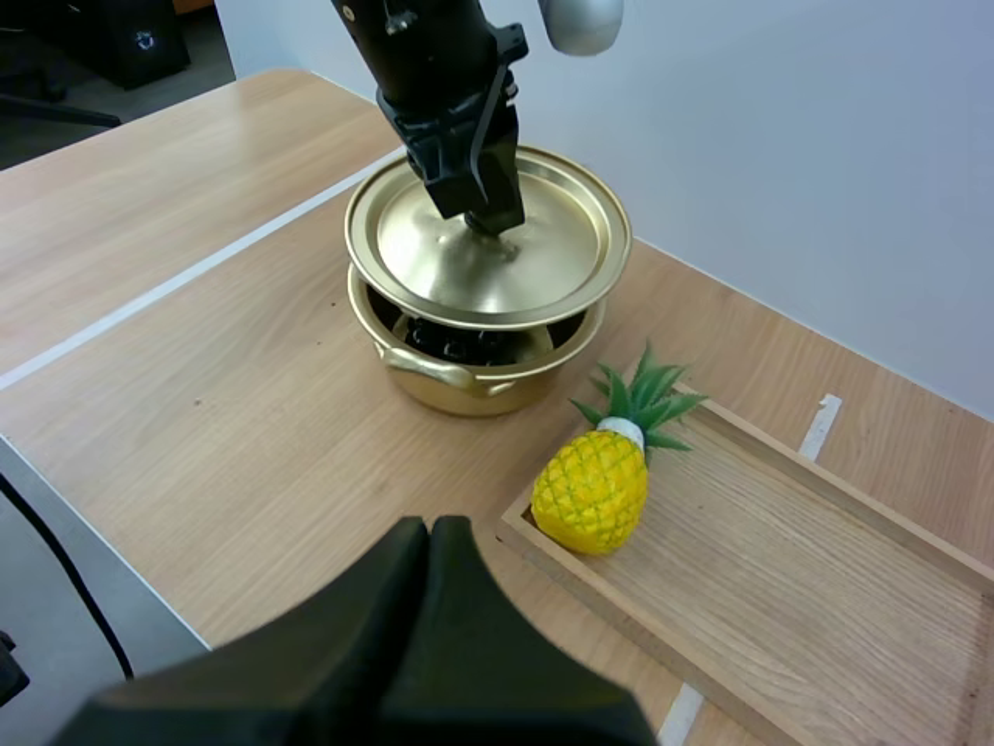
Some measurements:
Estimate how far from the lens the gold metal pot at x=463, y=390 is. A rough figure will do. 363 millimeters
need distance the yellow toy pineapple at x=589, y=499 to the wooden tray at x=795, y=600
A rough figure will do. 144 millimeters
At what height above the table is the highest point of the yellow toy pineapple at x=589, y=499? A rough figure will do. 69 millimeters
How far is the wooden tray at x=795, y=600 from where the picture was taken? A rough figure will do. 340 millimeters
